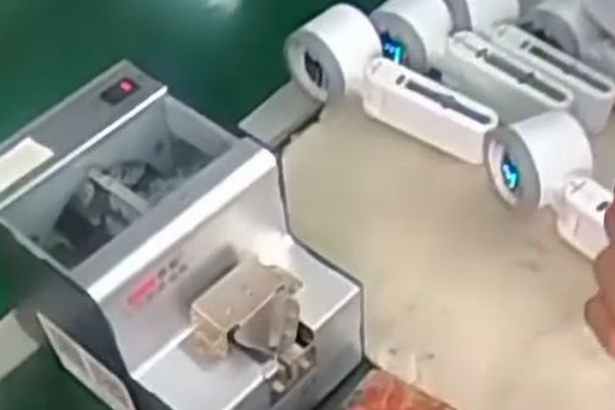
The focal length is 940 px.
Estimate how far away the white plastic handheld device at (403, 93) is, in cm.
68.5
